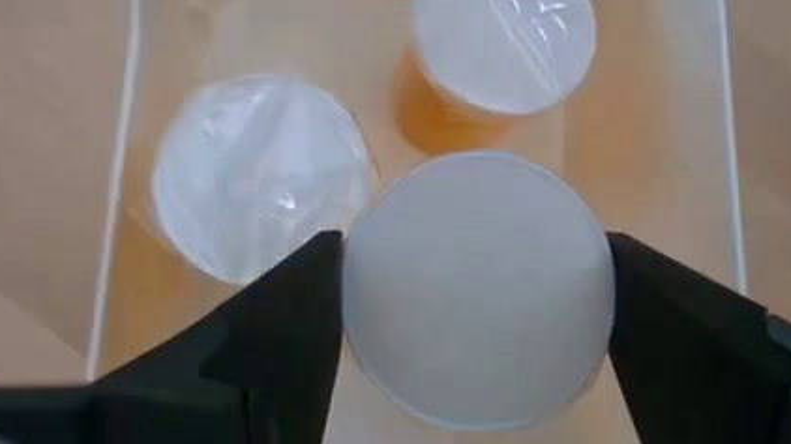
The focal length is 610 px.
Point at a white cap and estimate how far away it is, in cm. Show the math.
Location: (501, 2)
Opposite edges: (413, 26), (595, 26)
Size in pixels = 595 - 413 = 182 px
True size ~ 4.4 cm
Depth = focal length * true size / size in pixels = 610 * 4.4 / 182 = 14.7 cm
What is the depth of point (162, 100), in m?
0.197
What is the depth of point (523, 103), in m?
0.143
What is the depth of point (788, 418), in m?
0.062
